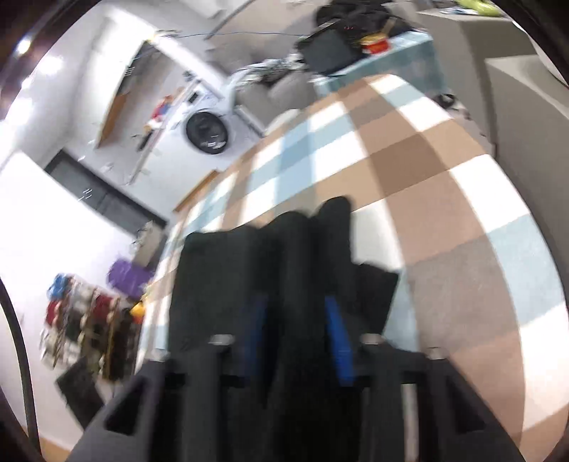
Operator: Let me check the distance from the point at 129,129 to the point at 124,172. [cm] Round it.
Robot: 60 cm
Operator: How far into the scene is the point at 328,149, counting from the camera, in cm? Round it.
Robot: 27 cm
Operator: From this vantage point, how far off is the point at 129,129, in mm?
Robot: 1980 mm
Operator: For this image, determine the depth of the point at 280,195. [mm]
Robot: 286 mm
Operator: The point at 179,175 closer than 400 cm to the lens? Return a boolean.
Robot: true
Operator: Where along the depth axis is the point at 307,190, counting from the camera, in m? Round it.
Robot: 0.25 m
